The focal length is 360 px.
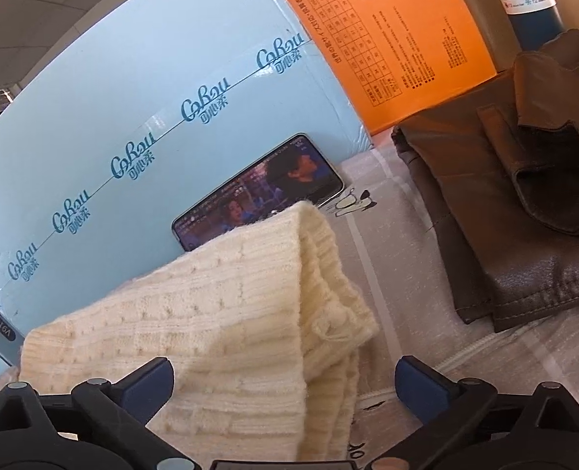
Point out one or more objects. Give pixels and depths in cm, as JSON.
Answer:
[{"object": "printed bedsheet", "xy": [392, 260], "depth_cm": 21.1}, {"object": "pale blue box", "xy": [122, 110], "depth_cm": 31.5}]

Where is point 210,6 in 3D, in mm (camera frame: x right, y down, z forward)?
(-75, -227, 303)

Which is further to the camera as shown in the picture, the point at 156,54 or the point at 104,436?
the point at 156,54

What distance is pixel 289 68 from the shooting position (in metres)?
0.342

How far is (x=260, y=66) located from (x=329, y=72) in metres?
0.072

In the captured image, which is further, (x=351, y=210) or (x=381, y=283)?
(x=351, y=210)

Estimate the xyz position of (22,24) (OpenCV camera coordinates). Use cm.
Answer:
(-238.4, -202.8, 224.5)

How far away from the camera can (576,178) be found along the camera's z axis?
0.133 m

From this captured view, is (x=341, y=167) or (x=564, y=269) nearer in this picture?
(x=564, y=269)

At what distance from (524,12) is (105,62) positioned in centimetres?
43.9

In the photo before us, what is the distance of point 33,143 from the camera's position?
29.8 centimetres

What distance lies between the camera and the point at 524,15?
11.31 inches

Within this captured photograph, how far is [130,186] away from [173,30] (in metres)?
0.161

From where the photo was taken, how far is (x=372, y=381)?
152 millimetres

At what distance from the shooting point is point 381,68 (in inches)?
15.66

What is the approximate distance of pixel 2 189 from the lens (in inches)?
11.80

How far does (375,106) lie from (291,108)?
12.4 centimetres

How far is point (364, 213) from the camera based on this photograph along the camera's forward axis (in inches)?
10.26
